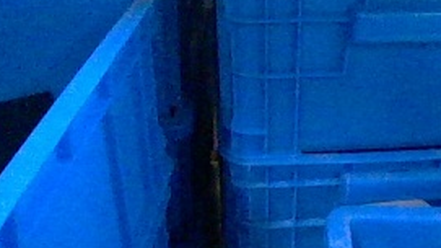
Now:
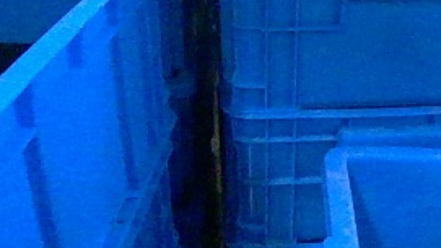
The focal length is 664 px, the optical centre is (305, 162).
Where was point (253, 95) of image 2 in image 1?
[252, 141]
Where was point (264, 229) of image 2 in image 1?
out of view
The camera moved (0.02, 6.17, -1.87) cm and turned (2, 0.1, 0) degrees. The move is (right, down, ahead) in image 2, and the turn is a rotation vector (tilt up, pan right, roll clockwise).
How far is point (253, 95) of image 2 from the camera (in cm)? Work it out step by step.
In image 1: (252, 141)
Lens distortion: small
With the camera's turn undone = (252, 141) rotated by (-2, -0.1, 0) degrees = (251, 164)
Shift in y = 164 - 95 = 69 px
Pixels from centre = 164 - 162 = 2 px
Depth = (focal length · move down - pixels from centre · move ahead) / shift = (664 · 6.17 - 2 · (-1.87)) / 69 = (4096.88 - (-3.74)) / 69 = 4100.62 / 69 = 59.4 cm
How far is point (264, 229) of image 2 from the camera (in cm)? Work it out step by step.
In image 1: out of view, so can't triangulate
Depth by eye ≈ 67.4 cm
